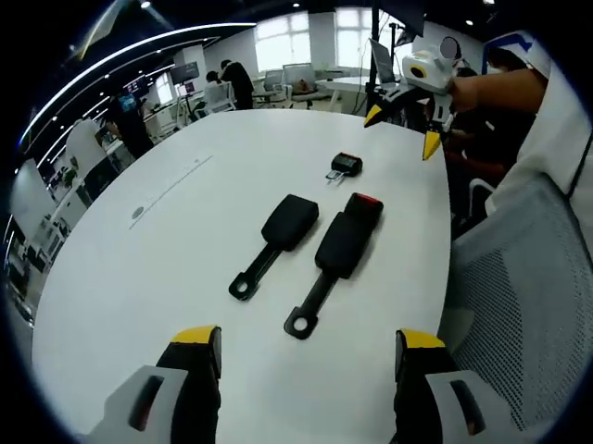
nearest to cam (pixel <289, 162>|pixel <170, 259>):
pixel <170, 259>
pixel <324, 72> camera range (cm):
276.4
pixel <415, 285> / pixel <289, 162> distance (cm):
31.8
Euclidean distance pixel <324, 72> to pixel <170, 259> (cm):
407.0
